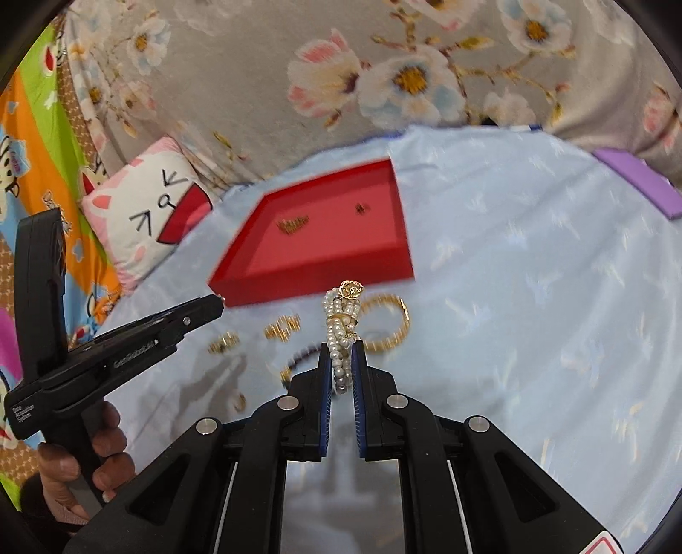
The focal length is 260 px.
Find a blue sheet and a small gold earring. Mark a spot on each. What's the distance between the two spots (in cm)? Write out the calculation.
Blue sheet: pixel (543, 298), depth ≈ 19.1 cm
Small gold earring: pixel (285, 326), depth ≈ 27.7 cm
Offset in the image plane ≈ 24.8 cm
Depth offset = 27.7 - 19.1 = 8.6 cm
Distance = √(offset in the image plane² + depth offset²) = √(24.8² + 8.6²) = 26.2 cm
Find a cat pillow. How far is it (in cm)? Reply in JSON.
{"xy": [140, 212], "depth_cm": 50.5}
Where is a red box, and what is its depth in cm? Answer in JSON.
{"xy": [354, 235], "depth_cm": 35.3}
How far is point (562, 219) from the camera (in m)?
0.243
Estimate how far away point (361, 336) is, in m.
0.236
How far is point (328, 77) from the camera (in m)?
0.419
